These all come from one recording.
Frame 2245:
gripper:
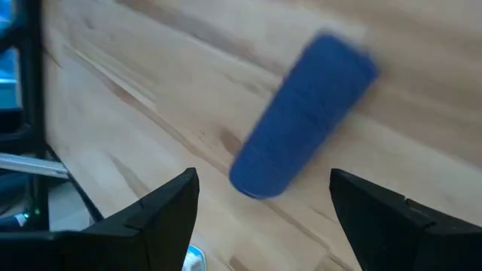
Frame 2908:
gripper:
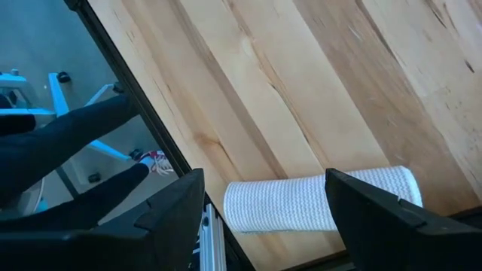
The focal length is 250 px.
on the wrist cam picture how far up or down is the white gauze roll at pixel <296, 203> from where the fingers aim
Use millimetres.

down 71

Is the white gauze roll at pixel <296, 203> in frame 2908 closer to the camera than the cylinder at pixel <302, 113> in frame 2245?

nope

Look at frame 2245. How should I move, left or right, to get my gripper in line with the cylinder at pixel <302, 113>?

right

